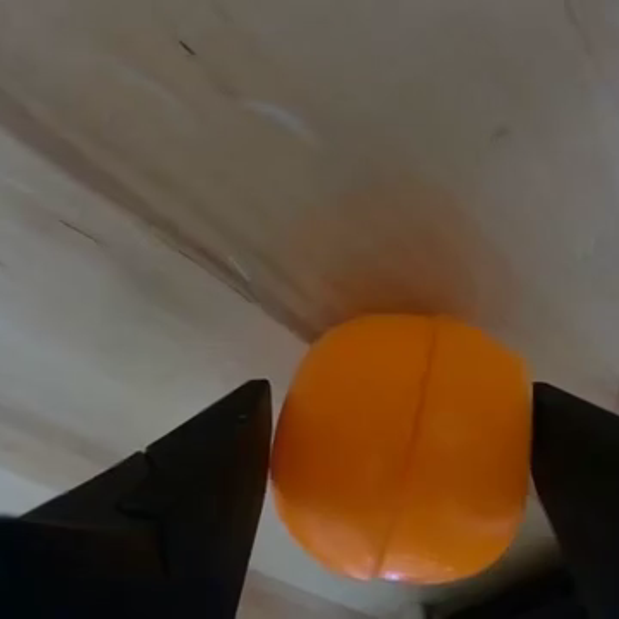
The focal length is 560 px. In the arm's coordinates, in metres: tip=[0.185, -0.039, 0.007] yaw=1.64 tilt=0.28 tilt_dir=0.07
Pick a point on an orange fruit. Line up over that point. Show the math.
Orange fruit: pixel (403, 435)
Going straight down, the gripper lands at: (399, 411)
Error right in the image ≈ -0.001 m
Error up in the image ≈ 0.008 m (measured in the arm's xy plane; from this camera angle, the point appears below the landing spot)
Image right, in the arm's axes = (cos(yaw), sin(yaw)) = (cos(1.64), sin(1.64)) = (-0.069, 0.998)
Image up, in the arm's axes = (-sin(yaw), cos(yaw)) = (-0.998, -0.069)
Move = error right × image right + error up × image up = -0.001 × (-0.069, 0.998) + 0.008 × (-0.998, -0.069) = (-0.008, -0.002) m
Target = tip + move = (0.185, -0.039) + (-0.008, -0.002) = (0.177, -0.041) m
Length of the move = √((-0.008)² + (-0.002)²) = 0.008 m
Lined up before moving (within 0.02 m)? 0.008 < 0.02, so yes
